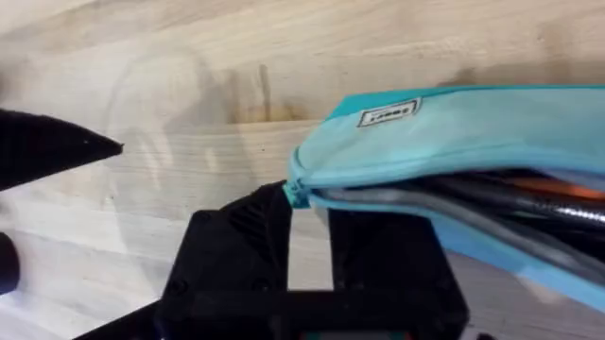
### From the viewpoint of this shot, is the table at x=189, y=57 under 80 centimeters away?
yes

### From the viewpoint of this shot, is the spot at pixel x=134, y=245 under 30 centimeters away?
no

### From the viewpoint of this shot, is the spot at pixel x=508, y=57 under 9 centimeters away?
no

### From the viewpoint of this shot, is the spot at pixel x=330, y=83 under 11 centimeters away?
no

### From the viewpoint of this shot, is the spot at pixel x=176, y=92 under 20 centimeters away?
no

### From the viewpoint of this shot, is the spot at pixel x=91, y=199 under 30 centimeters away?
no

